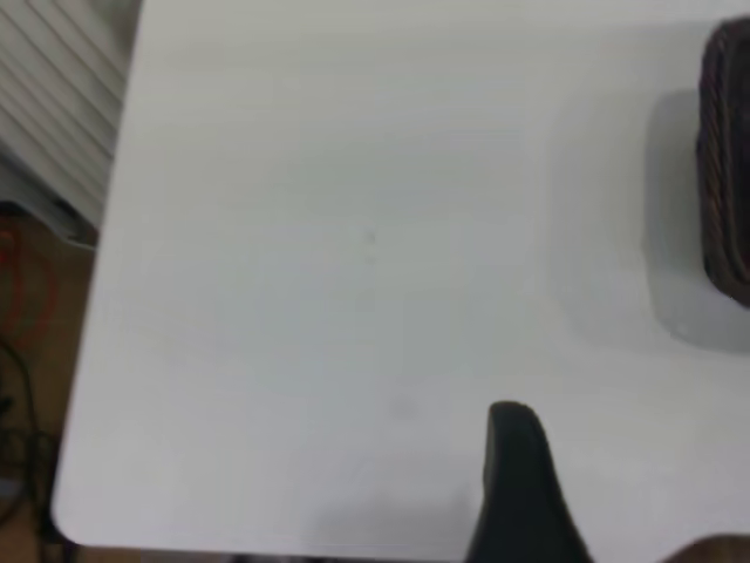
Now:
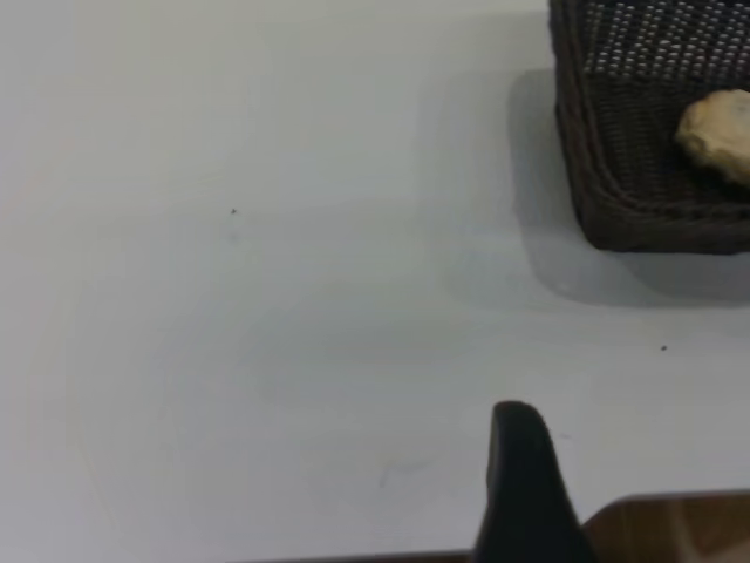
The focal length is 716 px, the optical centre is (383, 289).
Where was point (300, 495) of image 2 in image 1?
[415, 531]
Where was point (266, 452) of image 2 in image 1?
[385, 488]
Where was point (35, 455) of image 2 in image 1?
[192, 478]
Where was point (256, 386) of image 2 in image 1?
[375, 424]
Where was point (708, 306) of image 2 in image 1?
out of view
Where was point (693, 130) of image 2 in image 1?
out of view
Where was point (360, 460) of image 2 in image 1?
[468, 502]
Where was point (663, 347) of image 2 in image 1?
out of view
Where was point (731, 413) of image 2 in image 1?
out of view
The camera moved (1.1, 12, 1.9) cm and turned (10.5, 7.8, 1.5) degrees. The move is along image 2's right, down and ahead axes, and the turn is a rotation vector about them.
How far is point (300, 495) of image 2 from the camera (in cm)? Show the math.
Match in image 1: (415, 531)
Lens distortion: small
Without the rotation = (415, 531) rotated by (-10.5, -7.8, -1.5) degrees = (324, 690)
Disparity in y = 690 - 495 = 195 px
Pixels from centre = 690 - 289 = 401 px
Depth = (focal length × move down - pixels from centre × move ahead) / disparity = (716 × 12 - 401 × 1.9) / 195 = (8592 - 761.9) / 195 = 7830.1 / 195 = 40.2 cm
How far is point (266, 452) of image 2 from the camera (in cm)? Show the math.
Match in image 1: (385, 488)
Lens distortion: small
Without the rotation = (385, 488) rotated by (-10.5, -7.8, -1.5) degrees = (291, 643)
Disparity in y = 643 - 452 = 191 px
Pixels from centre = 643 - 289 = 354 px
Depth = (focal length × move down - pixels from centre × move ahead) / disparity = (716 × 12 - 354 × 1.9) / 191 = (8592 - 672.6) / 191 = 7919.4 / 191 = 41.5 cm
